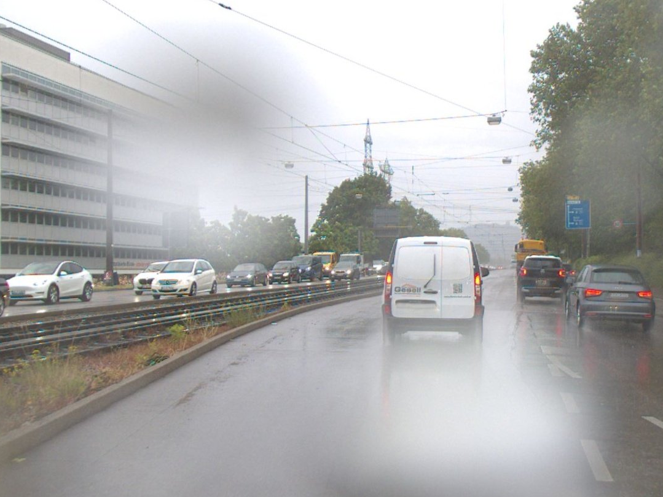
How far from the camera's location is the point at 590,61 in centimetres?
5275

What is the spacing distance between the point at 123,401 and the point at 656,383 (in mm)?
13896

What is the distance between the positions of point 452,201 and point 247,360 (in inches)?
169

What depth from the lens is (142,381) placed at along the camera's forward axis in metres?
11.0

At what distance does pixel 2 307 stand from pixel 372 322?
15667 millimetres

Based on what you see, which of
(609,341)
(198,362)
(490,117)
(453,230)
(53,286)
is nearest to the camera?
(198,362)

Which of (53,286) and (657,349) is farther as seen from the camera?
(53,286)

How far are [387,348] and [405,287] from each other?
1058mm

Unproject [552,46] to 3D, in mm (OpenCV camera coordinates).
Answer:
(12284, -10745, 54518)

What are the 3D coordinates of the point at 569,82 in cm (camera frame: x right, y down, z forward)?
(1292, -860, 5296)

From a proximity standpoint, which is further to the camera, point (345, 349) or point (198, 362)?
point (345, 349)

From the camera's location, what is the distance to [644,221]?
69762 millimetres

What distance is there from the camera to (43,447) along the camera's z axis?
7.94 meters

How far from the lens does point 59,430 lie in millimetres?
8172

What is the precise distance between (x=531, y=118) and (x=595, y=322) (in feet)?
120

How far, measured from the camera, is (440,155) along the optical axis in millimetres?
16090

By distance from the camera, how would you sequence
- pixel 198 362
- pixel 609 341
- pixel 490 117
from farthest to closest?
pixel 490 117 → pixel 609 341 → pixel 198 362

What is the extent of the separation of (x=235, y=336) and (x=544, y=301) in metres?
18.4

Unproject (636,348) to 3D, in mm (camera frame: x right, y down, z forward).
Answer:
(6493, 2034, 20723)

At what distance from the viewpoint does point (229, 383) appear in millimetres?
11923

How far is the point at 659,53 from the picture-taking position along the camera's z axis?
29347 millimetres

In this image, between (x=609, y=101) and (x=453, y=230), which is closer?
(x=453, y=230)

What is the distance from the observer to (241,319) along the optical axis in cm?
2109
